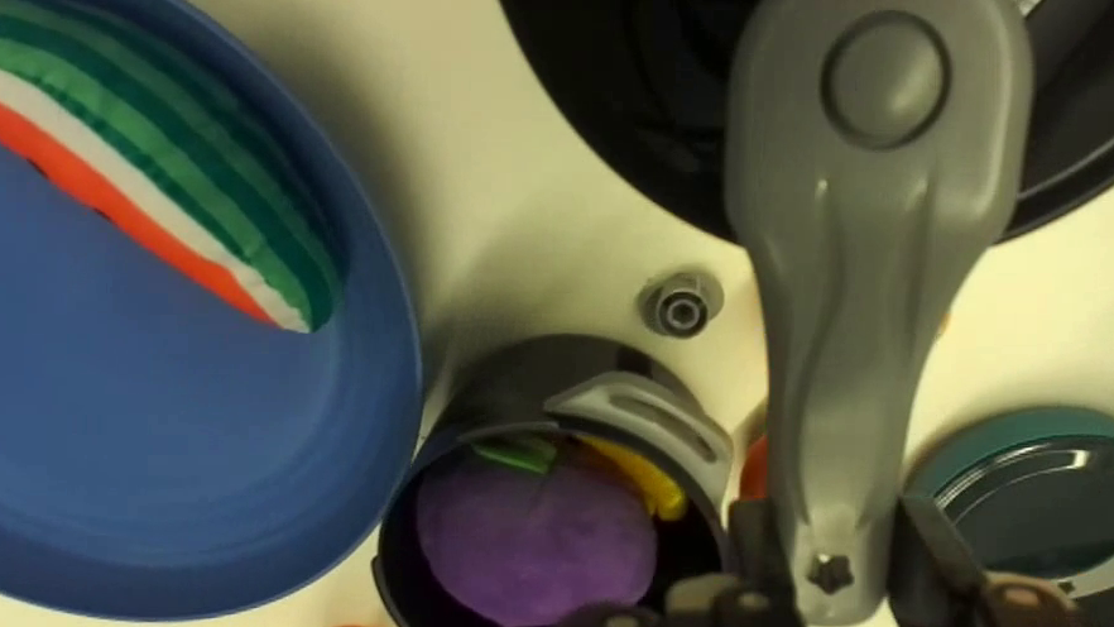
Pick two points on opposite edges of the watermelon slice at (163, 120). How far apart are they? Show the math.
True size ~ 5.3 cm
Endpoints: (98, 212), (201, 68)
Size in pixels = sqrt((201 - 98)**2 + (212 - 68)**2) = 177 px
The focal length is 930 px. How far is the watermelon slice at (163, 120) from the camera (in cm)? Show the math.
Depth = focal length * true size / size in pixels = 930 * 5.3 / 177 = 27.8 cm
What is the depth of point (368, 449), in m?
0.354
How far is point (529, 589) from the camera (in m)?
0.314
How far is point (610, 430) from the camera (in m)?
0.278
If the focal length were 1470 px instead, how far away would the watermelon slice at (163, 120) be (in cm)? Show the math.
Depth = focal length * true size / size in pixels = 1470 * 5.3 / 177 = 44.0 cm
